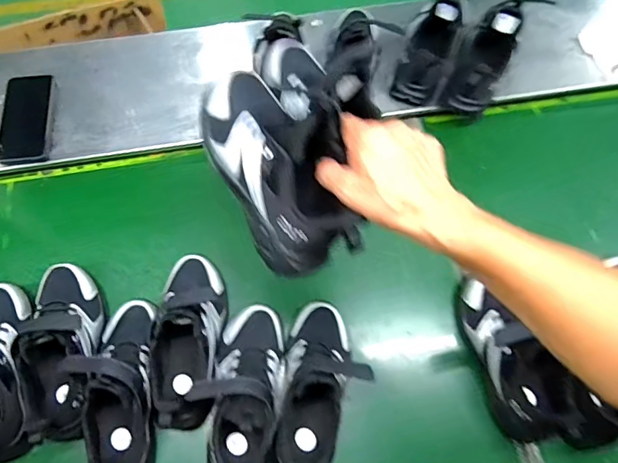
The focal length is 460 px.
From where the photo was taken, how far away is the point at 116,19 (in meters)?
1.110

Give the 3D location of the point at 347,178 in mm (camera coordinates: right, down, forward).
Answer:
(31, -44, 387)

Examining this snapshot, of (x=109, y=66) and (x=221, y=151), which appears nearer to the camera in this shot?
(x=221, y=151)

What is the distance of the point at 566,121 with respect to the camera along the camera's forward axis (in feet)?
2.765

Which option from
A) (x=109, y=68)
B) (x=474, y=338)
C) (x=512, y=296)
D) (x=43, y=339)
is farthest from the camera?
(x=109, y=68)

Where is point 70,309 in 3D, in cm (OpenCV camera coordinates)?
(-31.3, 10.3, 56.6)

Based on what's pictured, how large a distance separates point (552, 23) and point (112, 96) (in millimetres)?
800

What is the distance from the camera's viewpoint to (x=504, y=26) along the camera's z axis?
0.729m

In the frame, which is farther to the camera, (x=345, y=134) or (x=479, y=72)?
(x=479, y=72)

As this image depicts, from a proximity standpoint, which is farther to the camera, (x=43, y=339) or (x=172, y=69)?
(x=172, y=69)

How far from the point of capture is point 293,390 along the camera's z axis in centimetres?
51.7

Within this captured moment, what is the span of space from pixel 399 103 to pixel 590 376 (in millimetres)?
552

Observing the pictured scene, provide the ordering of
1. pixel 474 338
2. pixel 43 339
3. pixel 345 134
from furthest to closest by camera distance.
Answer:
pixel 474 338 > pixel 43 339 > pixel 345 134

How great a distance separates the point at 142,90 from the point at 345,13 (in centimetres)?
37.9

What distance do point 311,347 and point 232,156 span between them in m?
0.278

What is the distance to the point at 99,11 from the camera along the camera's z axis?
3.558 ft

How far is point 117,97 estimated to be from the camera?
735mm

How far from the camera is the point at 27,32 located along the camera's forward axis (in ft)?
3.459

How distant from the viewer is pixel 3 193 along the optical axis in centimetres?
66.8

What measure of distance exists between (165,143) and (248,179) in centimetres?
37.5

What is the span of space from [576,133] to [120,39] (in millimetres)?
814

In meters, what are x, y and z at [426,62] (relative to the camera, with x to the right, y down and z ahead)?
(0.177, -0.261, 0.724)

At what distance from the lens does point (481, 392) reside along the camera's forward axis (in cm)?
65.9
